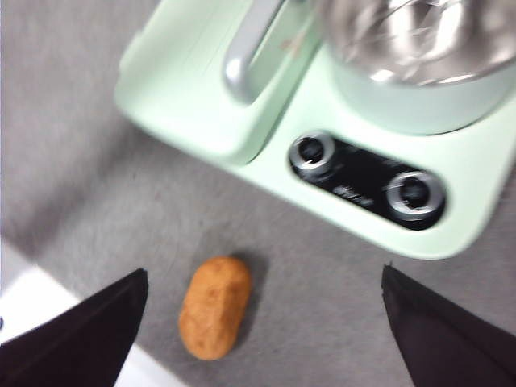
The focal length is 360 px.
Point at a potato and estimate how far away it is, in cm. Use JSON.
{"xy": [219, 290], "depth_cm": 32.0}
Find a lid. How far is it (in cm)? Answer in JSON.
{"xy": [422, 26], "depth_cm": 25.1}
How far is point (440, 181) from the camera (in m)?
0.283
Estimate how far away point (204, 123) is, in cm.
32.1
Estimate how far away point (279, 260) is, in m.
0.359
